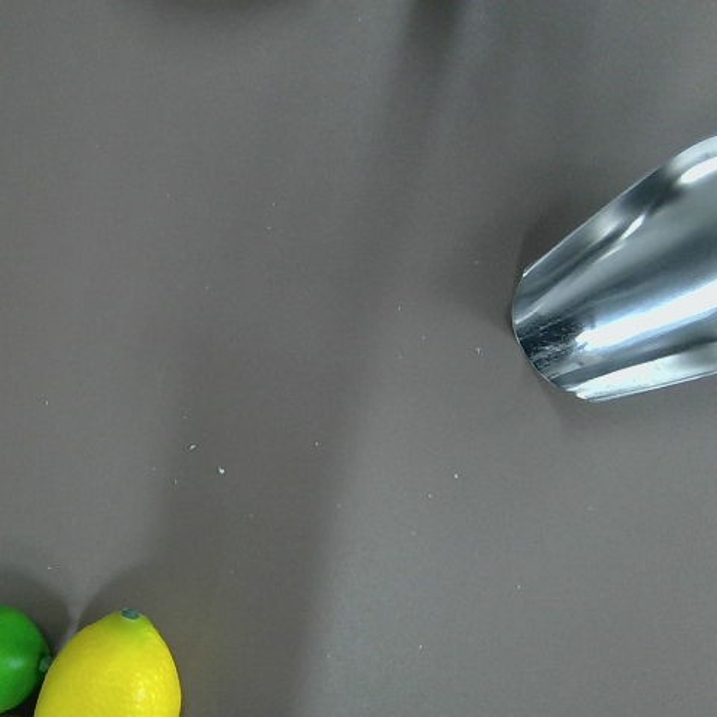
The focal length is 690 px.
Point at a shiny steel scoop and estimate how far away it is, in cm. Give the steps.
Pixel: (655, 298)
Opposite edges: (634, 186), (683, 380)
Size in the image = √((683 - 634)² + (380 - 186)²) = 200 px
Physical size ≈ 9.2 cm
Depth = focal length × physical size / size in the image = 690 × 9.2 / 200 = 31.7 cm
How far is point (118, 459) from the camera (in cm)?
36.4
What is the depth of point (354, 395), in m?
0.35
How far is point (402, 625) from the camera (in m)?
0.35
